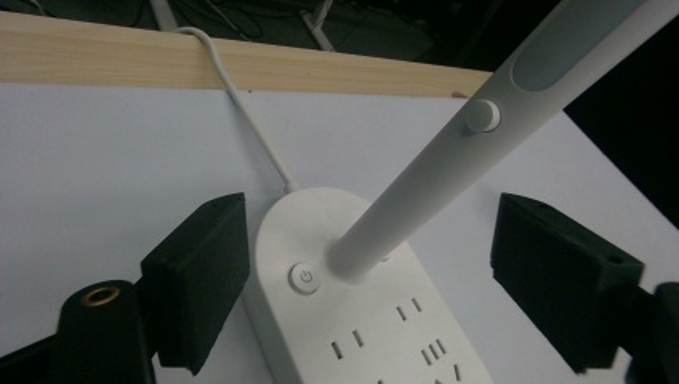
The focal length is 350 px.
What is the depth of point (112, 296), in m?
0.06
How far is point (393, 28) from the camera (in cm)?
211.0
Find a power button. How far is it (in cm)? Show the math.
Position in the image: (305, 279)
Edges: (290, 278), (319, 278)
Span in pixels = 319 − 290 = 29 px
Actual span ≈ 1.4 cm
Distance = focal length × actual span ÷ span in pixels = 350 × 1.4 ÷ 29 = 16.9 cm
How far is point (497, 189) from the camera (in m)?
0.36
